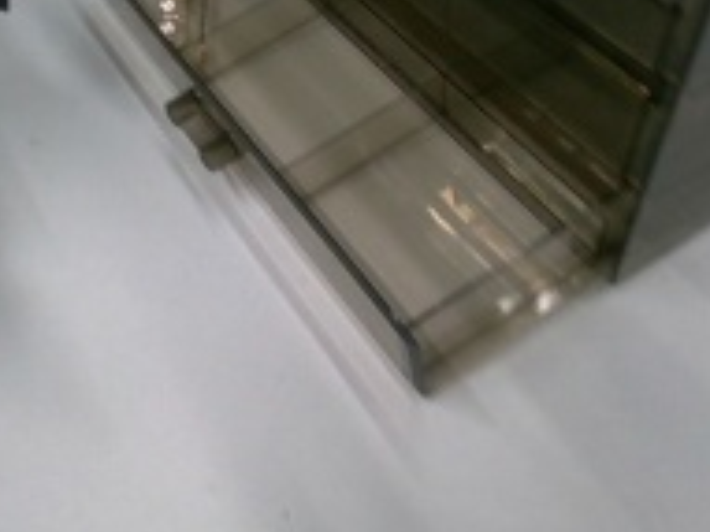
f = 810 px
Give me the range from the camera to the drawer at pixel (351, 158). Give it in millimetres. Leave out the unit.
270
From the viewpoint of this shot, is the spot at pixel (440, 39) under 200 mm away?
no
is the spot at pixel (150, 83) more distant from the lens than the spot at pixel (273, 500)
yes
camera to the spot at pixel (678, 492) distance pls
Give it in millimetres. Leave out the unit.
198
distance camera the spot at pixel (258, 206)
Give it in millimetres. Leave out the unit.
265
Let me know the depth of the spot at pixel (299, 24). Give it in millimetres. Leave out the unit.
311
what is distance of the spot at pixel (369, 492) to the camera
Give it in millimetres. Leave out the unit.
205
